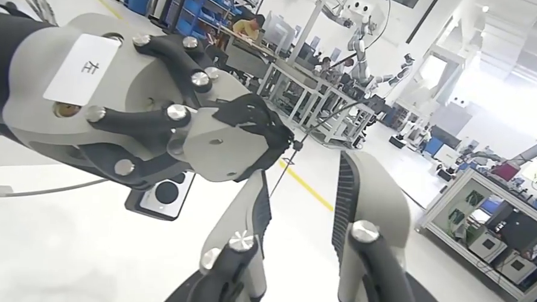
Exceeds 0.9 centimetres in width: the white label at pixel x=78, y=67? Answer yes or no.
Yes
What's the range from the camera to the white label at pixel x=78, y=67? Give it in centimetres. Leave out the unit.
12.5
